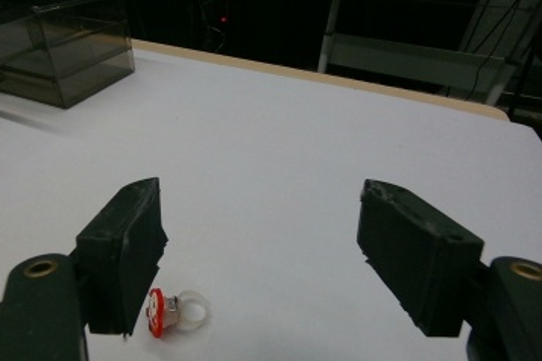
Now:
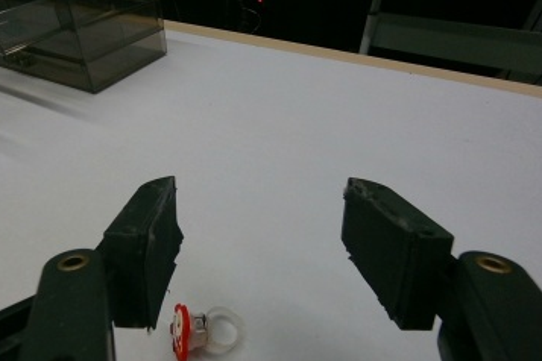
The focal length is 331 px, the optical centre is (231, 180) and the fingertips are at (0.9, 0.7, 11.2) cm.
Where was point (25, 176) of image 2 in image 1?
out of view
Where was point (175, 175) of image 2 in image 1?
[159, 176]
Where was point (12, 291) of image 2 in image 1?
out of view
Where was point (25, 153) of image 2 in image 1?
out of view
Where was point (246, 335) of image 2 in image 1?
[213, 313]
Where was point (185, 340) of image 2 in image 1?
[160, 317]
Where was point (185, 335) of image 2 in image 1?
[160, 314]
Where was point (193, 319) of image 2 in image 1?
[166, 300]
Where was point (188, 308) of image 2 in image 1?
[162, 291]
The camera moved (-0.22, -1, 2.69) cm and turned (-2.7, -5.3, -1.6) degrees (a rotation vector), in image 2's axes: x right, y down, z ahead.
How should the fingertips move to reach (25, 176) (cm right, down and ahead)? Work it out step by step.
In image 1: out of view, so can't triangulate
Estimated depth ≈ 25.4 cm
Right of the camera ≈ -16.0 cm
Down from the camera ≈ -0.3 cm
From the fingertips = (right, down, depth) − fingertips = (-16.0, -0.3, 25.4) − (0.9, 0.7, 11.2) = (-16.9, -1.0, 14.2) cm
Between the fingers? no
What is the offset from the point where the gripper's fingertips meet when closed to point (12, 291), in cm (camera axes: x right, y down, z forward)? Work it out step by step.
In image 1: out of view, so can't triangulate
Estimated depth ≈ 18.0 cm
Right of the camera ≈ -12.0 cm
Down from the camera ≈ 6.2 cm
From the fingertips = (right, down, depth) − fingertips = (-12.0, 6.2, 18.0) − (0.9, 0.7, 11.2) = (-12.9, 5.5, 6.8) cm
Between the fingers? no
